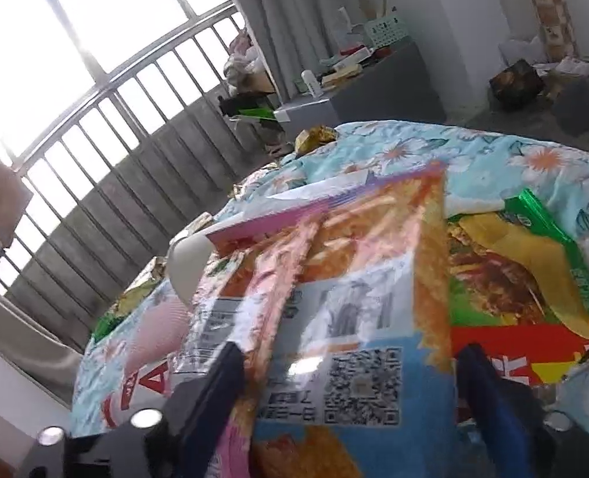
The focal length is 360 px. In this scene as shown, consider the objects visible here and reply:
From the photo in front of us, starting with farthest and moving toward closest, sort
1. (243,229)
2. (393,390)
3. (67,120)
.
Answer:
(67,120), (243,229), (393,390)

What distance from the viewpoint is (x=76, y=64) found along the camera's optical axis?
1845 millimetres

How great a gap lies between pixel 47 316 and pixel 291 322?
2490mm

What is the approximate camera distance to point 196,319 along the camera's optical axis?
0.555 feet

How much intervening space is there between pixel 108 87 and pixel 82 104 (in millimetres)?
198

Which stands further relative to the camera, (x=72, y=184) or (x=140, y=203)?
(x=140, y=203)

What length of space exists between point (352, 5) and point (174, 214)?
1643 millimetres

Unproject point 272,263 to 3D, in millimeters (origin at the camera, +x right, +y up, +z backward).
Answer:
(-10, -11, -164)

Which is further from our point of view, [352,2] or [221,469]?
[352,2]

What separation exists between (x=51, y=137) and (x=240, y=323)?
7.435 ft

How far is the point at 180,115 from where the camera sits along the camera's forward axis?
214.7cm

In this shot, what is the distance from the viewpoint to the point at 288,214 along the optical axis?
185mm

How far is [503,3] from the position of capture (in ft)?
4.272

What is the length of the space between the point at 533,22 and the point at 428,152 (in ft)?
5.520

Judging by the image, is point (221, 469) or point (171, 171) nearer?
point (221, 469)

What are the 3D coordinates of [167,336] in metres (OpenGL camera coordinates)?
(-0.108, -0.079, -0.279)

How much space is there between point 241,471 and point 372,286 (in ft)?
0.251

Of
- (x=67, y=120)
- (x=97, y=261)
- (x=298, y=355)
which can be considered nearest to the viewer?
(x=298, y=355)

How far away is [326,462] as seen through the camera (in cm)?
8.7

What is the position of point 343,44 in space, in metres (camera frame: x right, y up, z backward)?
(0.181, 0.829, -1.347)

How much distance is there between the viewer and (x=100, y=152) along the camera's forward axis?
1.935 metres

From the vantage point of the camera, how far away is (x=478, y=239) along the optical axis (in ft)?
0.546

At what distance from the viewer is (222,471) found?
100 mm
